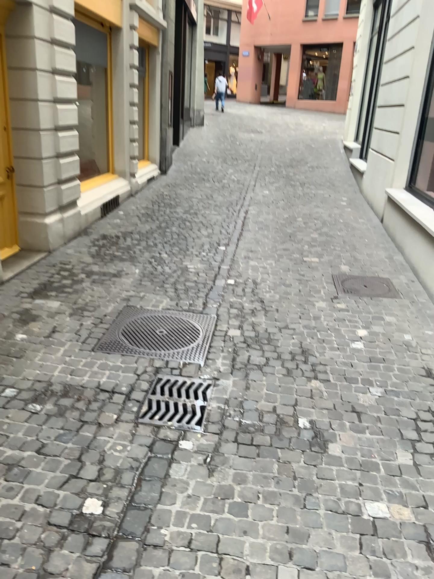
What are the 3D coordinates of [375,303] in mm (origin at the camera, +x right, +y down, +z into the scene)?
(1487, 186, 4508)

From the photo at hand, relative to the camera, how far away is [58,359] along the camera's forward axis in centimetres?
331

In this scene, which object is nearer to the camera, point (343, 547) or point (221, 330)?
point (343, 547)

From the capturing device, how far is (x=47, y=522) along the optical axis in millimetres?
2006

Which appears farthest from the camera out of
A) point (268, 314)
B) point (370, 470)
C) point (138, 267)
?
point (138, 267)

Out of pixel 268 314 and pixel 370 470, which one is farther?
pixel 268 314

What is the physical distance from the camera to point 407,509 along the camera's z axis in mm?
2178

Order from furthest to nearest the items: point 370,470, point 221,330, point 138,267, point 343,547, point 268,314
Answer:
point 138,267
point 268,314
point 221,330
point 370,470
point 343,547

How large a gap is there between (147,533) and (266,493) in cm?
58

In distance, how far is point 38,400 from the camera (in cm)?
284

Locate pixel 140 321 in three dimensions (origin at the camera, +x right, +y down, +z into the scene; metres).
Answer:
(-0.62, 0.31, 3.95)

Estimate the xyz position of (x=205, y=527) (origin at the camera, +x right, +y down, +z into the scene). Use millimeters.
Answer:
(-44, 1019, 2018)

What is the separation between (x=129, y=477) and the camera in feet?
7.52

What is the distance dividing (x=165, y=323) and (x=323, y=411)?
5.11 feet

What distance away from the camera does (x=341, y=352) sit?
357 centimetres

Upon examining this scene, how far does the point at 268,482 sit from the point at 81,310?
235cm

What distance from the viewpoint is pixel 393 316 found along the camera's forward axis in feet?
13.9

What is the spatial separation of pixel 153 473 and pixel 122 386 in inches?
32.7

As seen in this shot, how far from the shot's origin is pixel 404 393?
122 inches

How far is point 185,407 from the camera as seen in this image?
9.48ft

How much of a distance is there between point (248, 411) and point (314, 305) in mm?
1744

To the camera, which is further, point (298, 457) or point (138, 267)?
point (138, 267)

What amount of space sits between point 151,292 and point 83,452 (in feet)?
7.19
